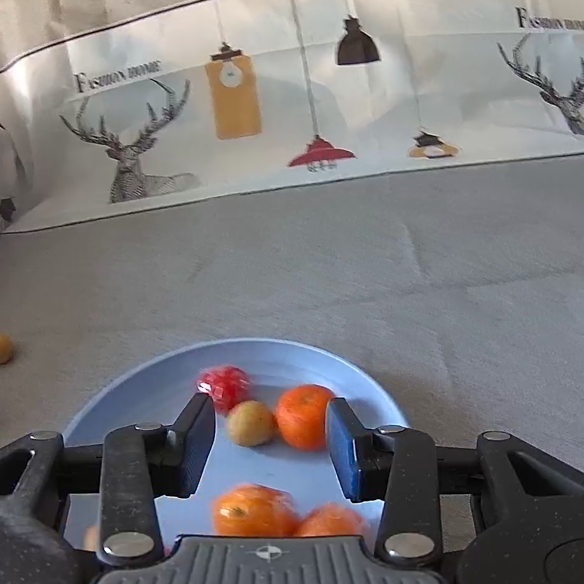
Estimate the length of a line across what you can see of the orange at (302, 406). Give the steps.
Real span ≈ 3.5 cm
Endpoints: (295, 447), (307, 384)
Span in pixels = √((307 - 295)² + (447 - 384)²) = 64 px
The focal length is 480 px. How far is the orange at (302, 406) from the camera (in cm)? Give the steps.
Depth = focal length × real span / span in pixels = 480 × 3.5 / 64 = 26.2 cm
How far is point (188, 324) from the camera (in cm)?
36.8
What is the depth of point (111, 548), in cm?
5.7
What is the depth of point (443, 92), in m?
0.546
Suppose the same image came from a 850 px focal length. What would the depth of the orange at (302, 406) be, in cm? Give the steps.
Depth = focal length × real span / span in pixels = 850 × 3.5 / 64 = 46.5 cm
